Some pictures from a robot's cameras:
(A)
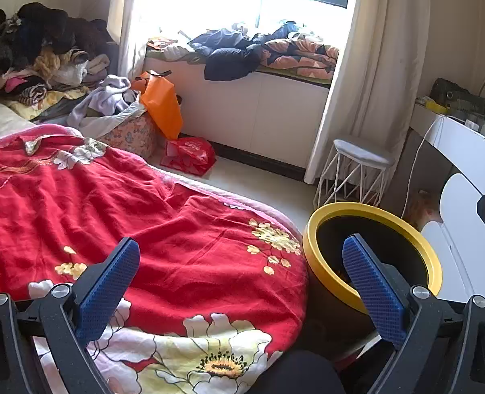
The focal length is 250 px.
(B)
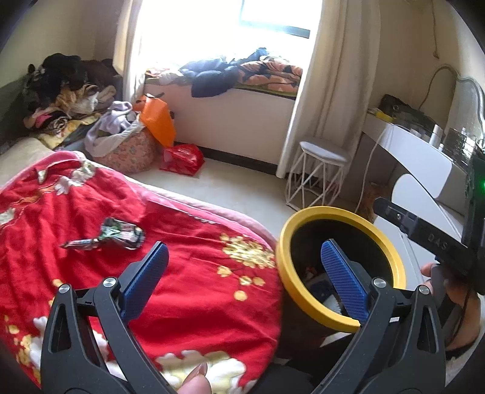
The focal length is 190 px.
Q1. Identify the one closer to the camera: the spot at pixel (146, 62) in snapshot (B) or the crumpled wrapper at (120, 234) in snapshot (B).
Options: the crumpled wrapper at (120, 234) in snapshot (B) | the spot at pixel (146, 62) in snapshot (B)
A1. the crumpled wrapper at (120, 234) in snapshot (B)

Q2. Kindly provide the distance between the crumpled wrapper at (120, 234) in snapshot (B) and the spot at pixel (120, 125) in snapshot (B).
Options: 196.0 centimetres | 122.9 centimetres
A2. 122.9 centimetres

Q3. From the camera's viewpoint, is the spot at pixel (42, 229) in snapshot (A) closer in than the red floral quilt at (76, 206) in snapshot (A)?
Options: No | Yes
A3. Yes

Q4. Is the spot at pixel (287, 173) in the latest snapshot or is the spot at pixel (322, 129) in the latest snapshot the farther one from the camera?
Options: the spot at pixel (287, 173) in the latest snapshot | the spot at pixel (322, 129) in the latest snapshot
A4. the spot at pixel (287, 173) in the latest snapshot

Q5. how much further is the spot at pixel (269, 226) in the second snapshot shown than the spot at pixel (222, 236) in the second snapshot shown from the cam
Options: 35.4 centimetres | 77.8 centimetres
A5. 77.8 centimetres

